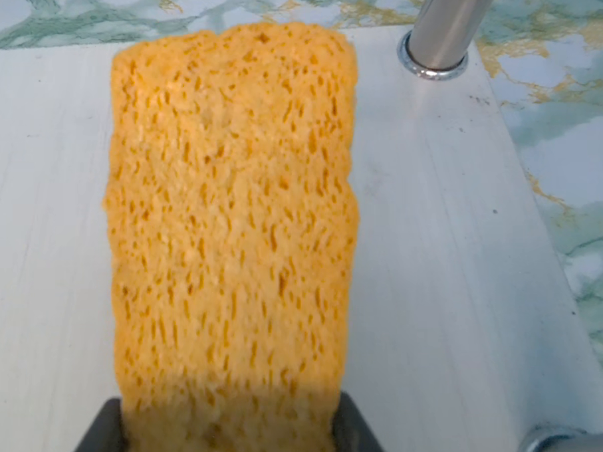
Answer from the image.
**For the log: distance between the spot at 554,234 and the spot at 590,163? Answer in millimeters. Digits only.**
52

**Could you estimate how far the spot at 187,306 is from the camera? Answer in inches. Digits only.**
3.2

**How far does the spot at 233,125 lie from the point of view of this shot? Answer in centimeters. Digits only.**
8.2

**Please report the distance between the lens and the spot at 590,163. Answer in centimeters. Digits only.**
28.1

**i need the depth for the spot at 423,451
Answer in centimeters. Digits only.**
15.3

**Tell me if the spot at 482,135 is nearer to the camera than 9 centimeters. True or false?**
false

